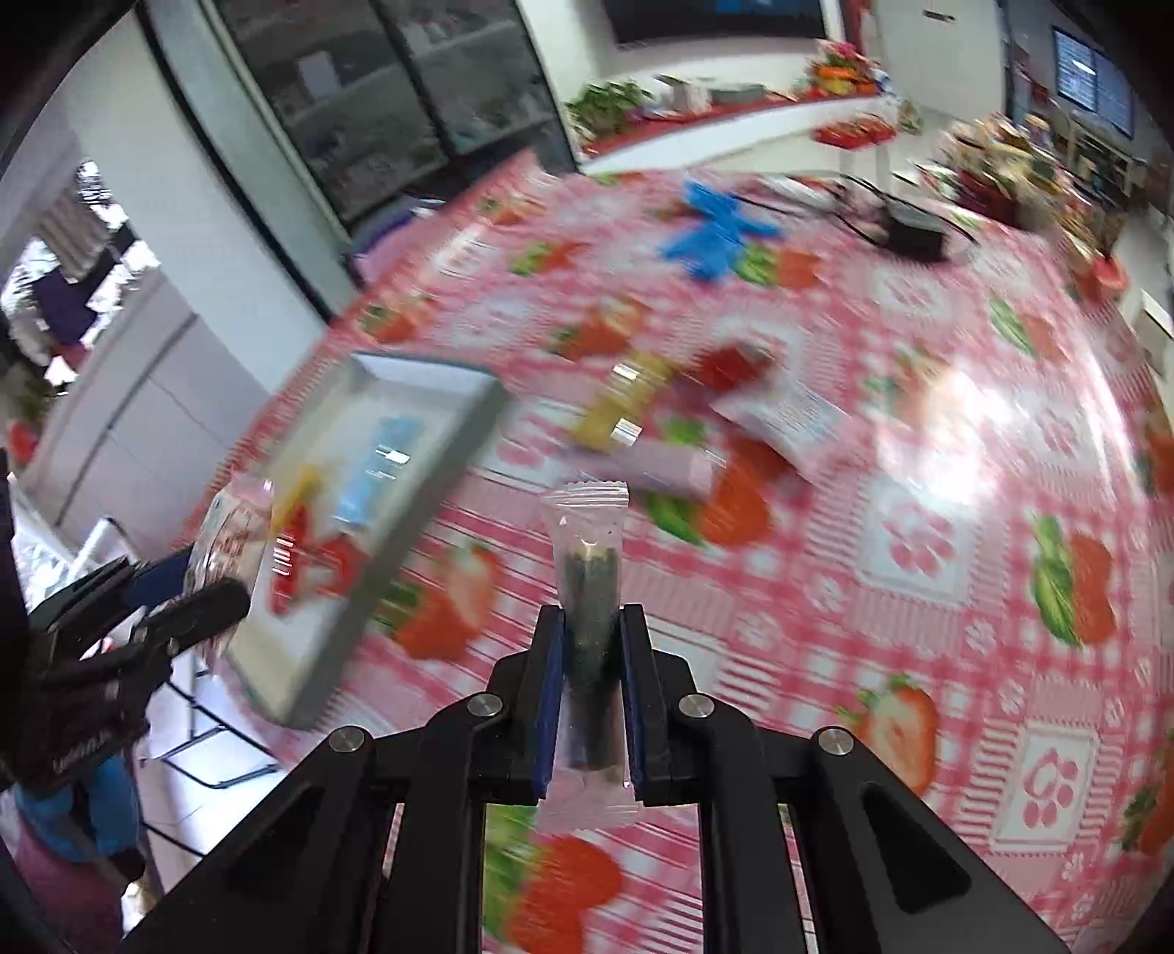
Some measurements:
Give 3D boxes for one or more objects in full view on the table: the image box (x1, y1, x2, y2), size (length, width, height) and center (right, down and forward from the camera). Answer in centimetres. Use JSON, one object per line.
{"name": "pink packet", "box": [712, 383, 867, 483], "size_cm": [8.2, 5.1, 2.0], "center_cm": [12.0, -3.4, 24.9]}

